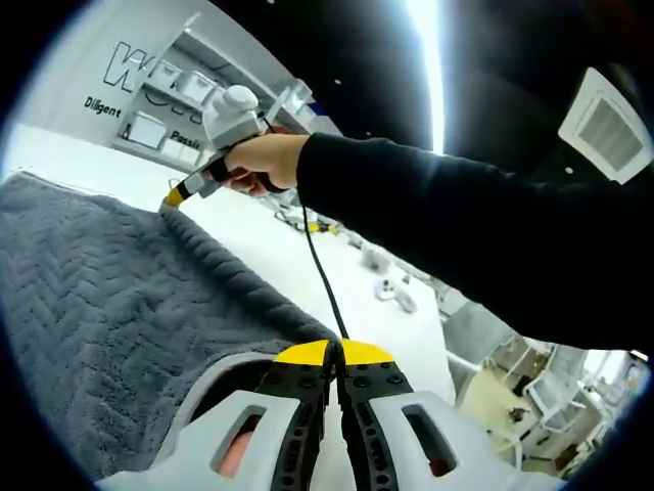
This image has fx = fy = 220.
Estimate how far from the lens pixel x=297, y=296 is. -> Approximately 0.308 m
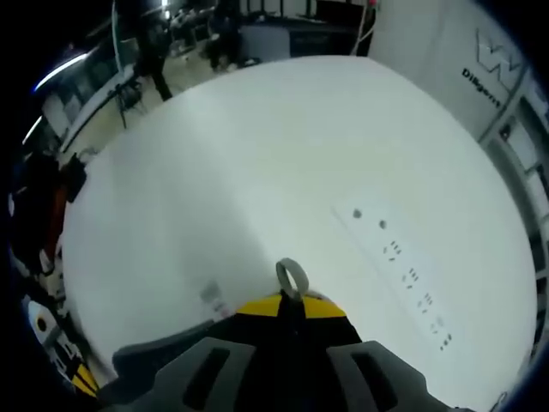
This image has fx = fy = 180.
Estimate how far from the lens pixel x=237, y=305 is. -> Approximately 0.159 m
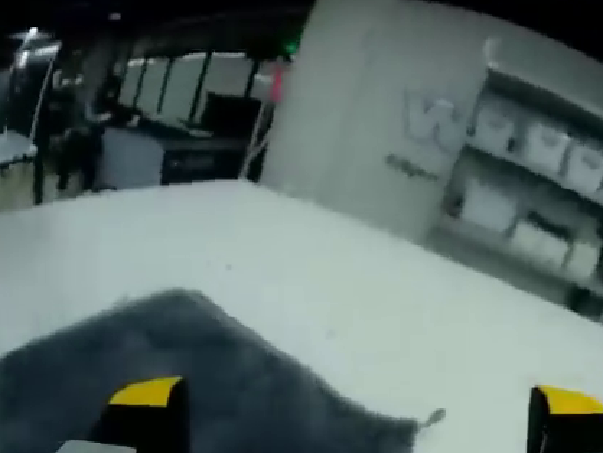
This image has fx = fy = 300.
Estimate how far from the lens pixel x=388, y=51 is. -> Approximately 2.281 m
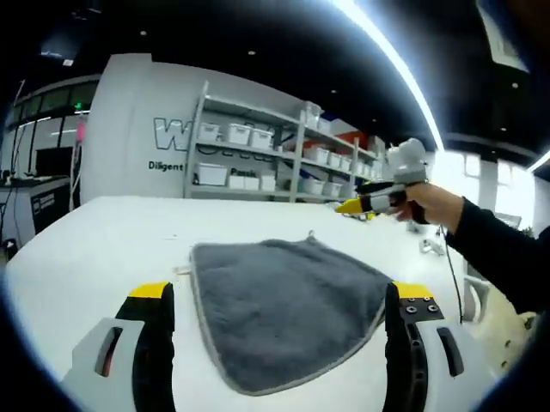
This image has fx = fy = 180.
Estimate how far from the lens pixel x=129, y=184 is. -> Approximately 1.867 m
